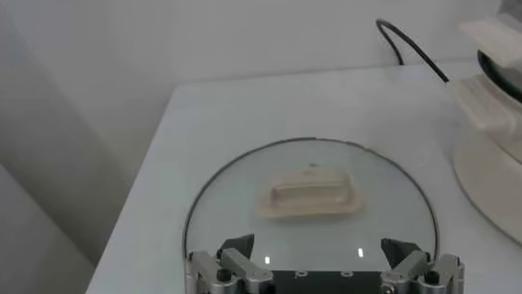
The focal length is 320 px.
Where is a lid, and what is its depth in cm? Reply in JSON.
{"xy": [314, 194], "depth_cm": 33.6}
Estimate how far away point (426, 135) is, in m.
0.46
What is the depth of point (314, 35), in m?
0.57
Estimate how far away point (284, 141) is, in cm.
45.9
